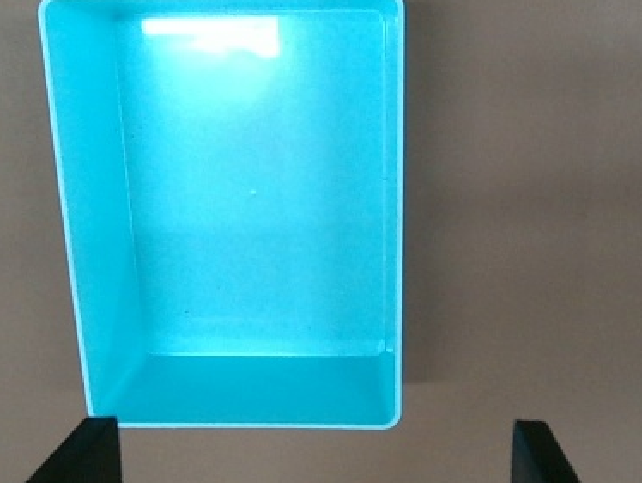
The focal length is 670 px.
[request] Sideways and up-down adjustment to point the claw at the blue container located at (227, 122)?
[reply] Move the gripper 9.9 centimetres to the left and 9.7 centimetres up.
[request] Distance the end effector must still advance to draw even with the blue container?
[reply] 40.0 centimetres from the fingertips.
